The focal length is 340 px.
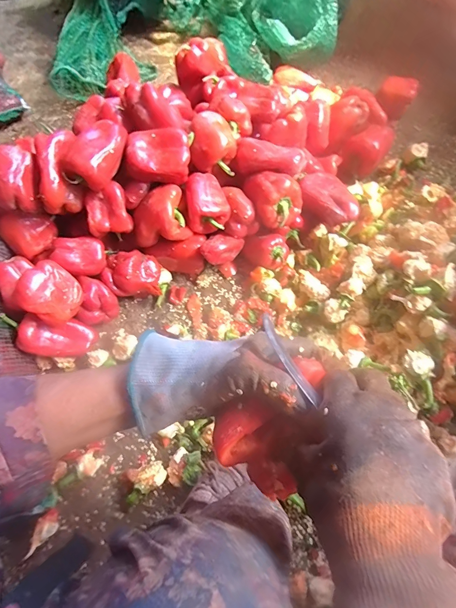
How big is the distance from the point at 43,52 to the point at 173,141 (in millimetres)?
410

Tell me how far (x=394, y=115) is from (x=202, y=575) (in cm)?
79.2

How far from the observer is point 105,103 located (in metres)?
0.468

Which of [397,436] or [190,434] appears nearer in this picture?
[397,436]

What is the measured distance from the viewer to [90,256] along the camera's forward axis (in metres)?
0.535

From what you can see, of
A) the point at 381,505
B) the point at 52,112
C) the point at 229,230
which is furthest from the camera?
the point at 52,112

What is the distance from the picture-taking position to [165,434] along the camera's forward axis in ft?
1.708

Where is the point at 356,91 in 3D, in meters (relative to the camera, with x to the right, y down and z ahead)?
(0.252, -0.418, 0.664)

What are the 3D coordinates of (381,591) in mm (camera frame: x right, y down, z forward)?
(74, 138, 162)

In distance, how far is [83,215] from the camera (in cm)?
54.7

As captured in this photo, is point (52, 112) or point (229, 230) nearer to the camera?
point (229, 230)

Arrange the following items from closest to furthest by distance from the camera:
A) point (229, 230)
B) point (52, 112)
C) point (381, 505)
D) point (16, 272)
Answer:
point (381, 505), point (16, 272), point (229, 230), point (52, 112)

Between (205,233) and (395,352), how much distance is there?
363mm

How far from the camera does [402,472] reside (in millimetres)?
184

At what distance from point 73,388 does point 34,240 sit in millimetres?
376

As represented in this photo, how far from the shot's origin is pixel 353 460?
0.611ft

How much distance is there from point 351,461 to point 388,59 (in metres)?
0.858

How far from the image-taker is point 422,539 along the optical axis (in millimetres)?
176

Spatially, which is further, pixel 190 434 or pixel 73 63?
pixel 73 63

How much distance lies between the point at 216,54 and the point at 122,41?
216mm

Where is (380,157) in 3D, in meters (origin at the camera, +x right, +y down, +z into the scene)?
(0.283, -0.274, 0.628)

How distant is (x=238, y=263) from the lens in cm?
64.4

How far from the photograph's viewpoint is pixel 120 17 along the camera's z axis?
634 millimetres
